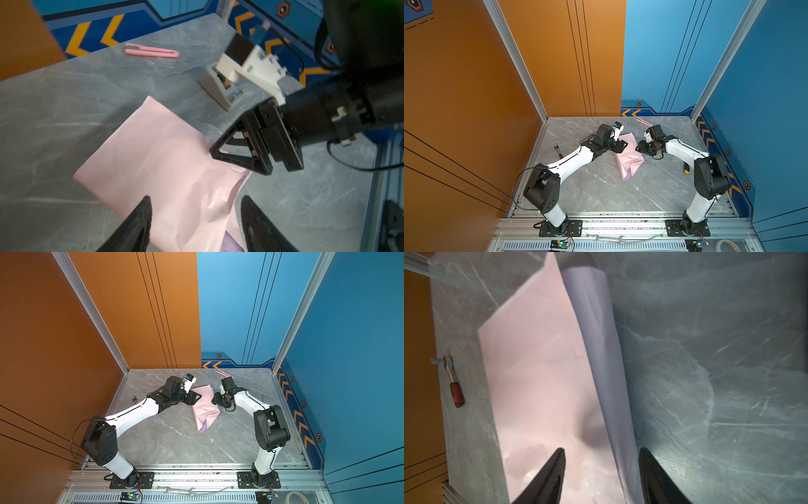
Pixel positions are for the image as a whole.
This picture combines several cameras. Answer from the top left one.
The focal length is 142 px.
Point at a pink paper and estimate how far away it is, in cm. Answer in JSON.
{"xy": [153, 166], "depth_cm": 19.4}
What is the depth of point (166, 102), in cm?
33.9
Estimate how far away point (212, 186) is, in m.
0.198
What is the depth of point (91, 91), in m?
0.311
